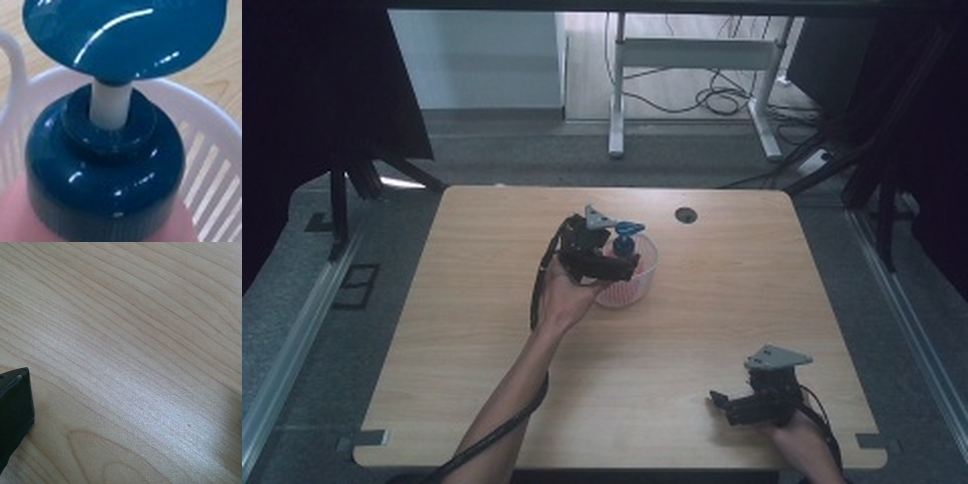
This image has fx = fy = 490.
<question>Is distance camera to point <225, 225> smaller than 400 mm?</question>
<answer>Yep.</answer>
<question>Is distance camera to point <106, 63> smaller than 130 mm?</question>
<answer>Yep.</answer>
<question>Is distance camera to point <227, 23> smaller than 600 mm?</question>
<answer>Yep.</answer>
<question>Is distance camera to point <133, 139> smaller than 52 mm?</question>
<answer>Nope.</answer>
<question>Is distance camera to point <72, 146> smaller than 200 mm?</question>
<answer>Yep.</answer>
<question>Is distance camera to point <175, 229> smaller than 50 mm?</question>
<answer>Nope.</answer>
<question>What's the length of the vector from point <225, 225> to point <121, 160>? Use millimetres. Number only.</question>
<answer>85</answer>
<question>Depth estimate for point <121, 160>, please. Use millimetres. Number only.</question>
<answer>105</answer>
